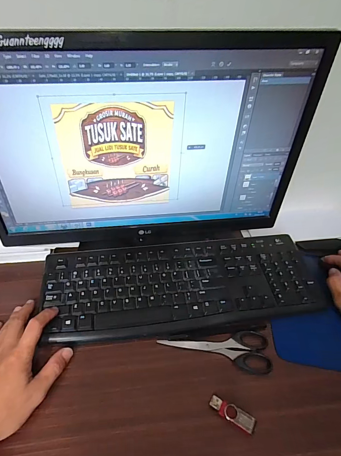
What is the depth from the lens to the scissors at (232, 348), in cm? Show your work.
Opposite edges: (161, 339), (266, 374)
True size parallel to the image plane ≈ 15.4 cm
Apparent size = sqrt((266 - 161)^2 + (374 - 339)^2) = 111 px
Focal length ≈ 270 px
Distance from the camera = focal length * true size / apparent size = 270 * 15.4 / 111 = 37.5 cm
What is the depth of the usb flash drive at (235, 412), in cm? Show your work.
Opposite edges: (210, 399), (255, 427)
True size parallel to the image plane ≈ 6.2 cm
Apparent size = sqrt((255 - 210)^2 + (427 - 399)^2) = 53 px
Distance from the camera = focal length * true size / apparent size = 270 * 6.2 / 53 = 31.6 cm
